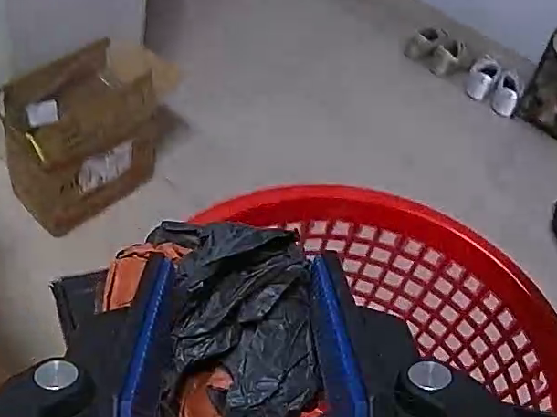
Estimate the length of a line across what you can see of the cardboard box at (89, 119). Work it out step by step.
Actual size ≈ 29.9 cm
Opposite edges: (58, 57), (127, 194)
Size in the image = √((127 - 58)² + (194 - 57)²) = 153 px
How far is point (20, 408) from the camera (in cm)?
6.7
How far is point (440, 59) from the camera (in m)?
1.659
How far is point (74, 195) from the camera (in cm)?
99.2
